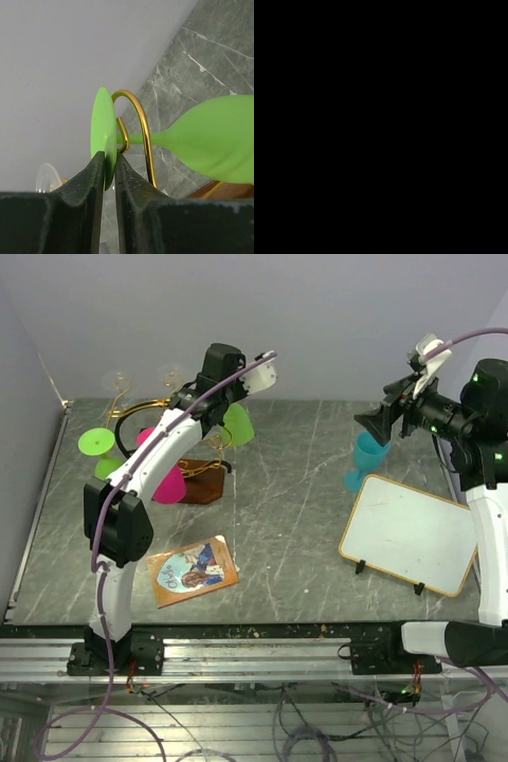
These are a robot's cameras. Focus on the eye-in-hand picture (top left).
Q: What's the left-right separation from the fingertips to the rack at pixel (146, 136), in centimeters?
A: Right 2.0 cm
